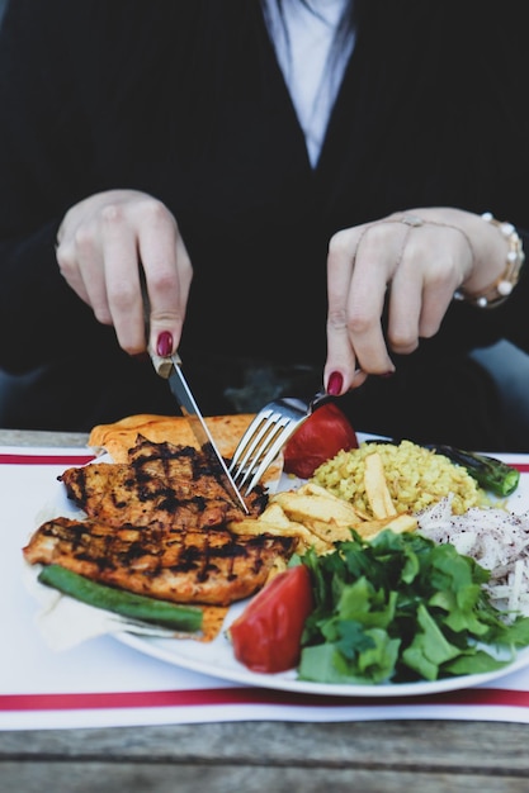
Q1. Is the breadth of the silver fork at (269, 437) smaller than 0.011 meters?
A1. No.

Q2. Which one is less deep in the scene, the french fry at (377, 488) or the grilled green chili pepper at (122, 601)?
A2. The grilled green chili pepper.

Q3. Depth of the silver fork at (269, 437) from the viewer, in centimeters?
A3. About 76.0 centimeters.

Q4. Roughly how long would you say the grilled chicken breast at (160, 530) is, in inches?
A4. About 5.0 inches.

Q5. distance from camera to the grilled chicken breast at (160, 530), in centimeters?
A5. About 69.2 centimeters.

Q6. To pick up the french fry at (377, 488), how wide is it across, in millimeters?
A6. About 12 millimeters.

